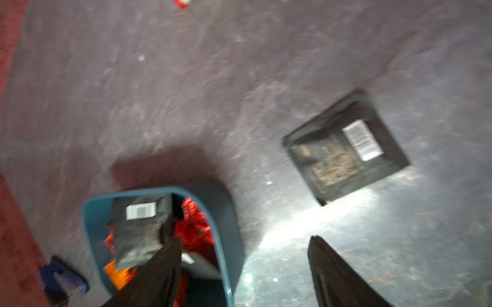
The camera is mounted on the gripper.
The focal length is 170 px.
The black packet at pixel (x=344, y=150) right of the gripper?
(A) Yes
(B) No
A
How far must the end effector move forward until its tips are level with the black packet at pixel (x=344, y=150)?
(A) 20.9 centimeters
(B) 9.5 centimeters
B
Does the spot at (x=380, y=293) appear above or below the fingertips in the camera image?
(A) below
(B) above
A
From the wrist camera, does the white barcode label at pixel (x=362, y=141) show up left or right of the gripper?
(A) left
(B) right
B
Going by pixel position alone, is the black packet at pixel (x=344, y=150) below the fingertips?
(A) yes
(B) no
B
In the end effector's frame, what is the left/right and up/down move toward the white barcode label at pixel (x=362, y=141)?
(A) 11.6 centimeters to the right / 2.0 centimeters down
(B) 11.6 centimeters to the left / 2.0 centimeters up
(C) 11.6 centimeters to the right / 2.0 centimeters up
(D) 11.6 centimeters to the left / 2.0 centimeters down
C
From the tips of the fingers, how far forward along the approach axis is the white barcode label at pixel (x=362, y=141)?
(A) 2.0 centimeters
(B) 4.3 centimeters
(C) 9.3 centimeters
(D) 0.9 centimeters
C
